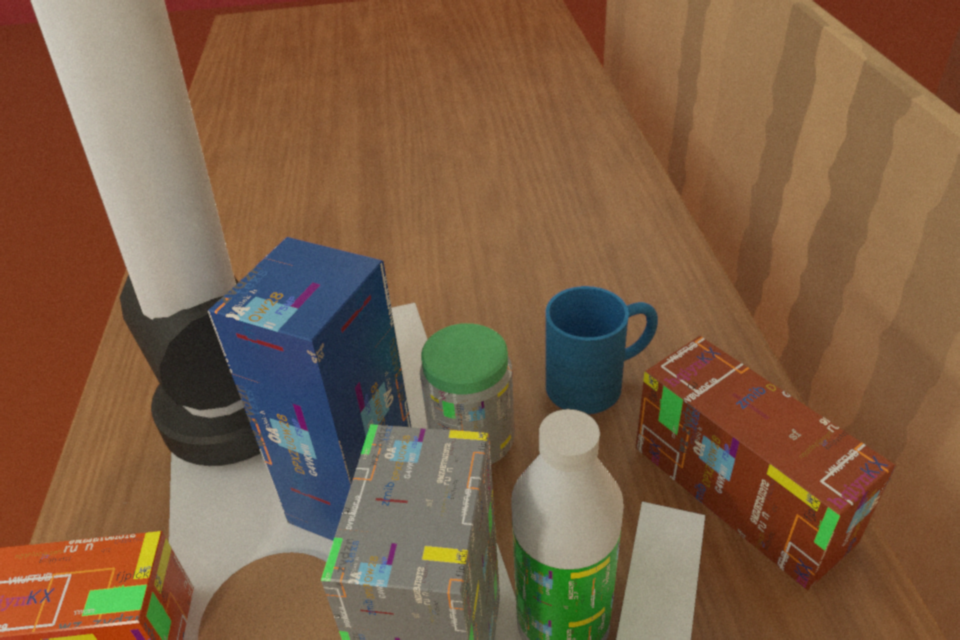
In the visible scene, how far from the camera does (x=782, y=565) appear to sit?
533 millimetres

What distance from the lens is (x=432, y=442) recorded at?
41.6 centimetres

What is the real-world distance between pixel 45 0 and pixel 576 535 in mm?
402

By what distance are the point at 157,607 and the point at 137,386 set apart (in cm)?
27.3

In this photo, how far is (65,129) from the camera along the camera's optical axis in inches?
110.73

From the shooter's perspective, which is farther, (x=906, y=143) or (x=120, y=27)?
(x=906, y=143)

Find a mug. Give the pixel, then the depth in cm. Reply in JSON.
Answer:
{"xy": [594, 360], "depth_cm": 61.0}

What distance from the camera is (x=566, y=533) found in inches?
15.95

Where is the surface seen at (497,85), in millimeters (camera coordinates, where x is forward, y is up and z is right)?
(1132, 340, 25)

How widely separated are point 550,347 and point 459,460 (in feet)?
0.773

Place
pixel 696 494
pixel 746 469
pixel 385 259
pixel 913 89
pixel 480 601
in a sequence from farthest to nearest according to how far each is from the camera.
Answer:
1. pixel 385 259
2. pixel 913 89
3. pixel 696 494
4. pixel 746 469
5. pixel 480 601

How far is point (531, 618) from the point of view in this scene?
473 millimetres

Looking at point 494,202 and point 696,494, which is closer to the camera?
point 696,494

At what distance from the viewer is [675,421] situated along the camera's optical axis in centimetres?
56.1

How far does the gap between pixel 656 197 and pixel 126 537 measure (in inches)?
25.32

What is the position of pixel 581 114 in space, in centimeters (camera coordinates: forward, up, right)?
(105.1, 27.7, 13.7)

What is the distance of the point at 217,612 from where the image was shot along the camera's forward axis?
1.742 ft

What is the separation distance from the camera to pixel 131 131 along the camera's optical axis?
1.531 ft
